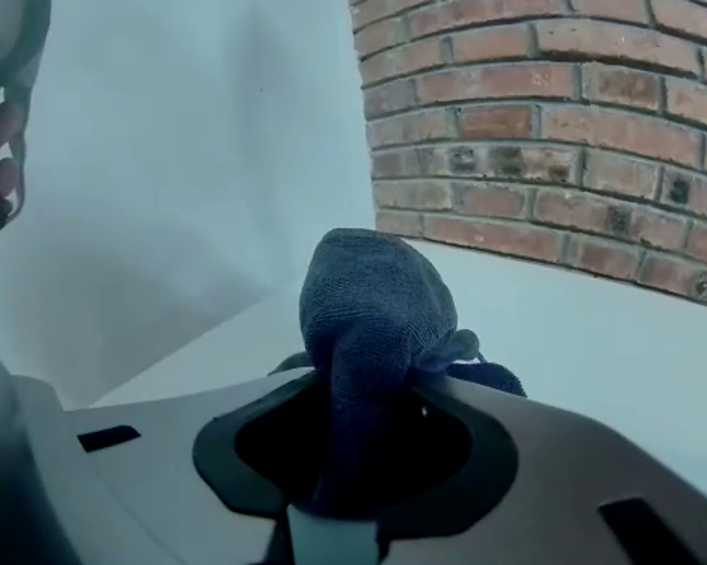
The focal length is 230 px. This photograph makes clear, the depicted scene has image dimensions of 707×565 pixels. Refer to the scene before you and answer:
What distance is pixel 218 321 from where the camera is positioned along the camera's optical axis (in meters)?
0.310

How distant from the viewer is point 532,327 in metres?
0.219

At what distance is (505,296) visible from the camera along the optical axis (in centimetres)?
26.9

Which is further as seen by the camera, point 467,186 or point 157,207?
point 467,186

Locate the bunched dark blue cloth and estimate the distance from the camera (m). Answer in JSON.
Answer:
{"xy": [370, 290], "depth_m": 0.099}

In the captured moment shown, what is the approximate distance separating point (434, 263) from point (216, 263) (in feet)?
1.081

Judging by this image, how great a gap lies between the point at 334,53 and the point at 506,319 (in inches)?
19.78

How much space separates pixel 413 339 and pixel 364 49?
0.495 m

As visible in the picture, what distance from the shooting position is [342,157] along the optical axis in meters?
0.381

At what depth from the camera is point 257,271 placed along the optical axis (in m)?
0.338

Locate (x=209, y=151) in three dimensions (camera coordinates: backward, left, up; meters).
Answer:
(-0.236, 0.187, 0.164)

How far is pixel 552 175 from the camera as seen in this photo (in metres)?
0.239

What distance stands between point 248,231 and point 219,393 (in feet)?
0.932

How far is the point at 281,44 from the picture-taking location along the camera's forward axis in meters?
0.233

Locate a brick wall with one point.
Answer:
[591,100]

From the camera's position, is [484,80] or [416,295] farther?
[484,80]

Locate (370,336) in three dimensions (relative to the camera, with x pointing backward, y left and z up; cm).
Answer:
(-8.7, -0.7, -2.1)

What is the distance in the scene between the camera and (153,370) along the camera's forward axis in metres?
0.230

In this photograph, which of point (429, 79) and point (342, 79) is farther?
point (342, 79)
